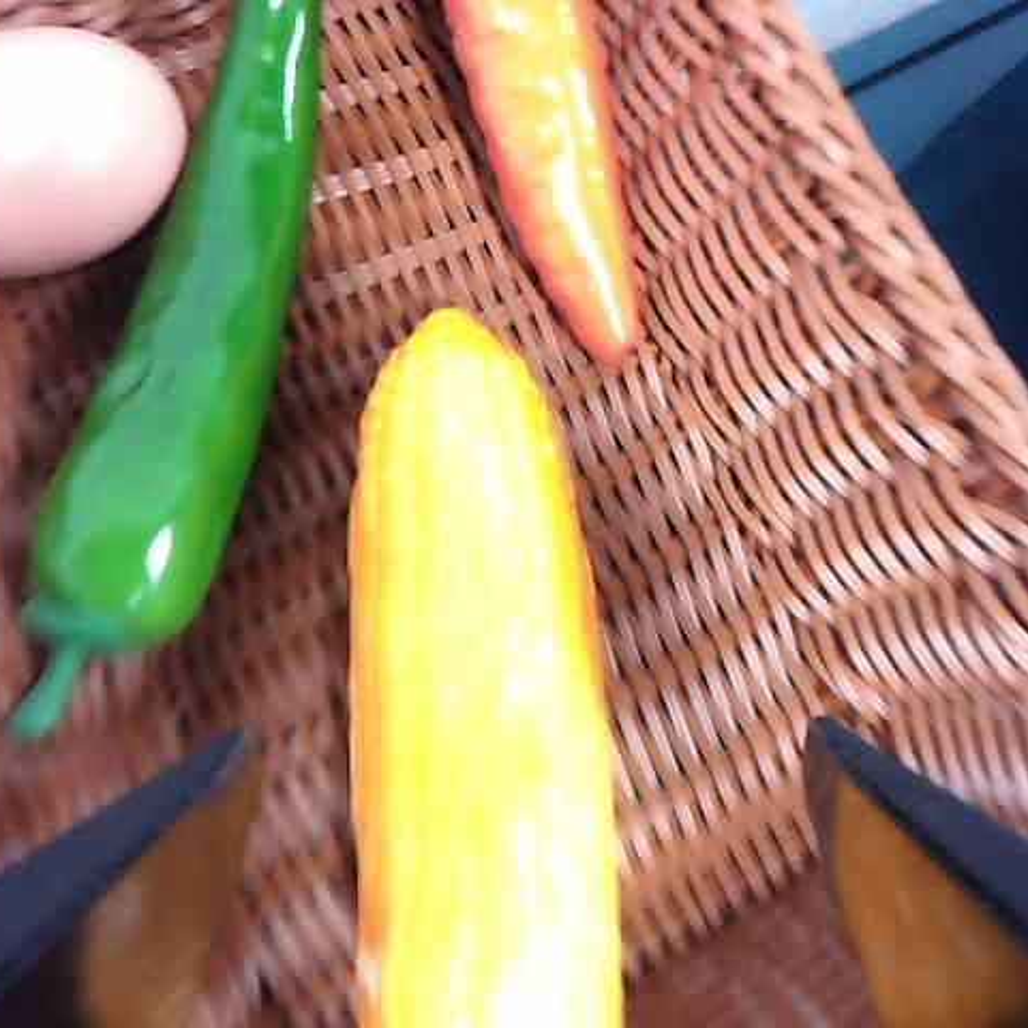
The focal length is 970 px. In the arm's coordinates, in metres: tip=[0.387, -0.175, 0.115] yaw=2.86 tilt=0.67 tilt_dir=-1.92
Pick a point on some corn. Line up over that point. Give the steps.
Corn: at (478, 709)
Going straight down, the gripper lands at: (529, 767)
Offset right in the picture ≈ -0.009 m
Offset up in the picture ≈ 0.010 m
Picture right, in the arm's axes = (cos(yaw), sin(yaw)) = (cos(2.86), sin(2.86)) = (-0.961, 0.278)
Picture up, in the arm's axes = (-sin(yaw), cos(yaw)) = (-0.278, -0.961)
Move = offset right * picture right + offset up * picture up = -0.009 * (-0.961, 0.278) + 0.010 * (-0.278, -0.961) = (0.006, -0.012) m
Target = tip + move = (0.387, -0.175) + (0.006, -0.012) = (0.393, -0.187) m
Length of the move = sqrt(0.006^2 + (-0.012)^2) = 0.013 m
Lined up before the move (within 0.02 m)? 0.013 < 0.02, so yes
